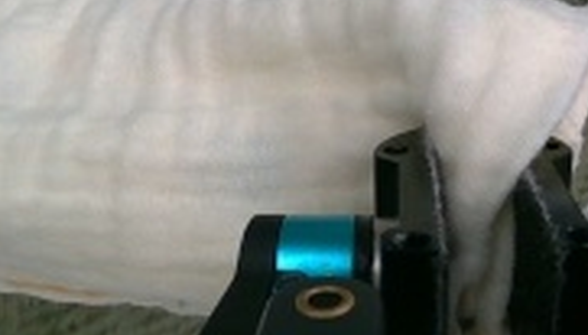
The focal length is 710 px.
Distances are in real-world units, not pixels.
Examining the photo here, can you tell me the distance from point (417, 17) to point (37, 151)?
0.071m

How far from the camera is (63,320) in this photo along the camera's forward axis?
0.686ft

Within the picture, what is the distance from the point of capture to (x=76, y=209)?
13.0 centimetres

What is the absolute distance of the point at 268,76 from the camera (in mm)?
122

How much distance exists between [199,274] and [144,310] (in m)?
0.095

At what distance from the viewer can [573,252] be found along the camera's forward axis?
0.070 m

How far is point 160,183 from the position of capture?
0.415ft

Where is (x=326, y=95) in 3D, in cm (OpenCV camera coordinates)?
(0.6, -1.2, 11.6)

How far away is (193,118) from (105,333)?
121 mm

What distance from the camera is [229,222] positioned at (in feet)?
0.427

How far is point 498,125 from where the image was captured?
0.091m

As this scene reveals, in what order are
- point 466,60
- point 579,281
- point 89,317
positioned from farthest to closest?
point 89,317 → point 466,60 → point 579,281

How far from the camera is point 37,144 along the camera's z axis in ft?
0.428

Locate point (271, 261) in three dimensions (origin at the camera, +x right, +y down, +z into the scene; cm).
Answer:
(-0.2, 1.0, 7.9)

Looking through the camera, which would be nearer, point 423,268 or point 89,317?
point 423,268

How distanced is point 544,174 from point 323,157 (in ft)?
0.143

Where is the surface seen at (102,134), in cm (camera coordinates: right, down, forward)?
(-3.3, -0.6, 12.8)

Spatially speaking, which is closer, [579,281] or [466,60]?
[579,281]

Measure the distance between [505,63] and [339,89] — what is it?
3.0 centimetres

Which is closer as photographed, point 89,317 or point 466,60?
point 466,60

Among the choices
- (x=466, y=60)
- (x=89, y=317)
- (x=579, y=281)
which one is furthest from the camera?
(x=89, y=317)

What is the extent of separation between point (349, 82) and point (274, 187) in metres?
0.024

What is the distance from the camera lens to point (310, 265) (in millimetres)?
78
